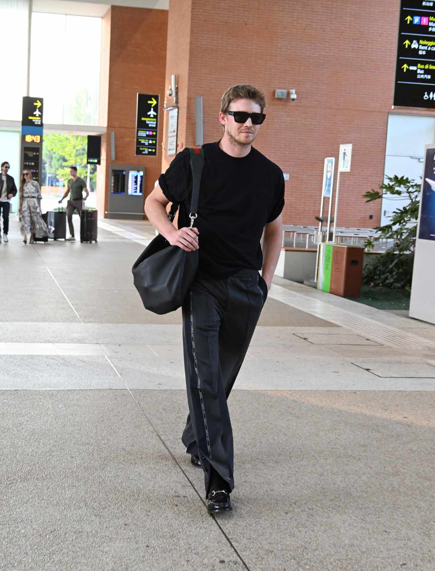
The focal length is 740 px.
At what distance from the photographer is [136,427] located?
4.64 meters

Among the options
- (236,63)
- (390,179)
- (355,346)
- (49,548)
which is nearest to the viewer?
(49,548)

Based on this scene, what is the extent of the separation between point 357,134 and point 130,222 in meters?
15.5

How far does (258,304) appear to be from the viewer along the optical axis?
3623mm

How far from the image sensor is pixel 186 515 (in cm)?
335

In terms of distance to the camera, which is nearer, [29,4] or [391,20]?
[391,20]

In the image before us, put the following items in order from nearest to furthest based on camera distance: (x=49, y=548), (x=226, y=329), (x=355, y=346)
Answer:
(x=49, y=548) → (x=226, y=329) → (x=355, y=346)

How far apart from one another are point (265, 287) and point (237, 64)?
19.0m

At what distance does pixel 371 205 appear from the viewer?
23.1 m

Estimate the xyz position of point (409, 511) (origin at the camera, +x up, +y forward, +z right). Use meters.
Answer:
(-1.09, 3.54, 0.92)

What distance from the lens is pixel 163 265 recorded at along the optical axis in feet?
11.2

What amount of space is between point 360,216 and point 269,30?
625 cm

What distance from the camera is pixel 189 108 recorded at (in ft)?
70.7

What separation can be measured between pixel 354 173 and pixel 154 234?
7.66 meters

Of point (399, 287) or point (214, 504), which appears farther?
point (399, 287)

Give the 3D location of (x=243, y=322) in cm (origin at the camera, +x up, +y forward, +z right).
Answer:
(-18, 359, 13)

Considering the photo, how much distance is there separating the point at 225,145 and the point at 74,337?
4412 mm

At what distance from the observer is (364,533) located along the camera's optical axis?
328cm

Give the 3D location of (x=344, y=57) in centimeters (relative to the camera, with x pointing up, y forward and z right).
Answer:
(691, 2231, 384)

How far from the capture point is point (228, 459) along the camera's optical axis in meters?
3.45

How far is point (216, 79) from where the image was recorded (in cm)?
2153

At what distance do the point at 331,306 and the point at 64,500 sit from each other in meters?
7.67

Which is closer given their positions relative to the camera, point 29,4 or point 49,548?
point 49,548
